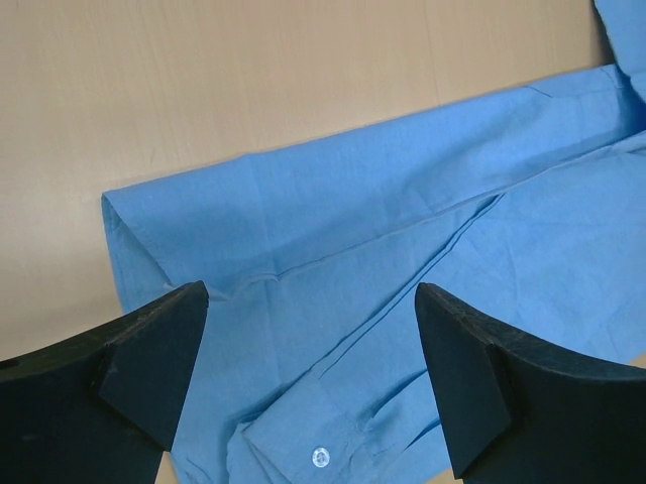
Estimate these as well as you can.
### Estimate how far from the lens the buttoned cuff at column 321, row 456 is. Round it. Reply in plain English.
The distance from the camera to the buttoned cuff at column 321, row 456 comes out to 10 in.

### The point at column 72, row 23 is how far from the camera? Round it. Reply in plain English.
The camera sees the point at column 72, row 23 at a depth of 8 in.

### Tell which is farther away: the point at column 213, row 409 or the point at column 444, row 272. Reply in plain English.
Of the point at column 213, row 409 and the point at column 444, row 272, the one farther from the camera is the point at column 444, row 272.

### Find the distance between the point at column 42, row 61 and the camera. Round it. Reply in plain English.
The estimated depth of the point at column 42, row 61 from the camera is 8 in.

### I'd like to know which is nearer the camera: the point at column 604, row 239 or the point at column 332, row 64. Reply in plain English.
Weighing the point at column 604, row 239 against the point at column 332, row 64 for camera distance, the nearer is the point at column 332, row 64.

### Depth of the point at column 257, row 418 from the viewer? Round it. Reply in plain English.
The estimated depth of the point at column 257, row 418 from the camera is 10 in.

